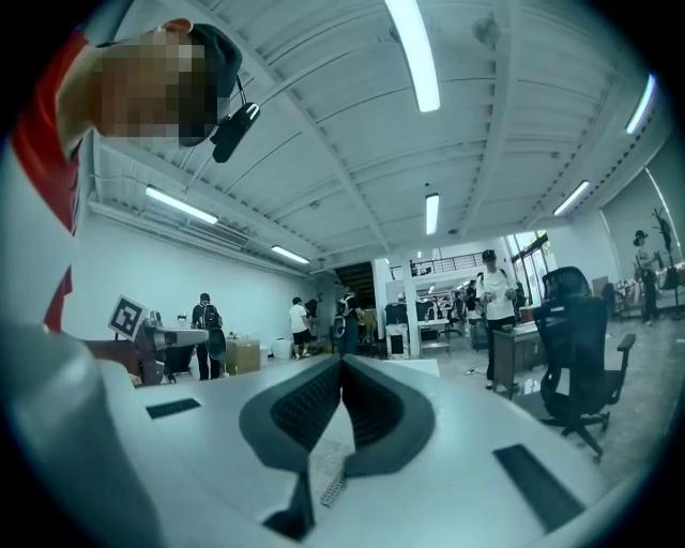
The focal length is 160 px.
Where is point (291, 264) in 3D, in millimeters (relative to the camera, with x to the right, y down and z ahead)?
(-1748, -357, 5139)

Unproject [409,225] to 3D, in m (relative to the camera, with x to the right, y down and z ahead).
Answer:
(1.433, -1.125, 3.369)

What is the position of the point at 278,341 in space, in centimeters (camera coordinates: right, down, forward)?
(-182.8, 183.2, 410.4)

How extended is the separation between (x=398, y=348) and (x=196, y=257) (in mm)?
4990

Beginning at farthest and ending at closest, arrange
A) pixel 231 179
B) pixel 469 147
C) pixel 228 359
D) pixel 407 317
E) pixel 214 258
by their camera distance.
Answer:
pixel 407 317 → pixel 214 258 → pixel 228 359 → pixel 231 179 → pixel 469 147

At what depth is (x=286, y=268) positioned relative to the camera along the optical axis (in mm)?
4743

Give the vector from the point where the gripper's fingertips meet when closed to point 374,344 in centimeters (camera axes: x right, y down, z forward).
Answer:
(80.4, 182.2, 409.1)

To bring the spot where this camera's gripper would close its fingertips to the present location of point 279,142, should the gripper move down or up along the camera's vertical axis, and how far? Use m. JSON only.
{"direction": "up", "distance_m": 1.561}

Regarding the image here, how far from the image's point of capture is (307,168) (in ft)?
6.13

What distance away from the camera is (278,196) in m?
2.31

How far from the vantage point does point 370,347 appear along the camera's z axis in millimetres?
4113

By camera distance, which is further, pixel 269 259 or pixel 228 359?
pixel 269 259

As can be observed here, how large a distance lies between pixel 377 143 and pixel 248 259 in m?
3.60

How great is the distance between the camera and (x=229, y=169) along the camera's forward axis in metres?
1.65

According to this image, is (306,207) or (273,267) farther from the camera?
(273,267)

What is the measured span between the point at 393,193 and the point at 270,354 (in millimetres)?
4990

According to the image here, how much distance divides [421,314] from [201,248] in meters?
5.52

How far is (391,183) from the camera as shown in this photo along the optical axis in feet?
7.17

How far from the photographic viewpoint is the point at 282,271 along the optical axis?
15.696 feet

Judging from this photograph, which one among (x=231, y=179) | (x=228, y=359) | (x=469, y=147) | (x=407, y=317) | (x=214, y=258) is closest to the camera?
(x=469, y=147)

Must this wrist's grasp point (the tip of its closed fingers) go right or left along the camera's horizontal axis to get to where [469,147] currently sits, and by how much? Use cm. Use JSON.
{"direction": "right", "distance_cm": 157.9}

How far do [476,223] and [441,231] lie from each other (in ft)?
2.93

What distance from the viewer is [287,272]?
15.890ft

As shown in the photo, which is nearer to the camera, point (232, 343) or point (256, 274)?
point (232, 343)

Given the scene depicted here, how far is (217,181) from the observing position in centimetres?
178.3

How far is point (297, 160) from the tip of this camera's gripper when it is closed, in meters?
2.28

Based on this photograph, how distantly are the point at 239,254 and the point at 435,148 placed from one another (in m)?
4.14
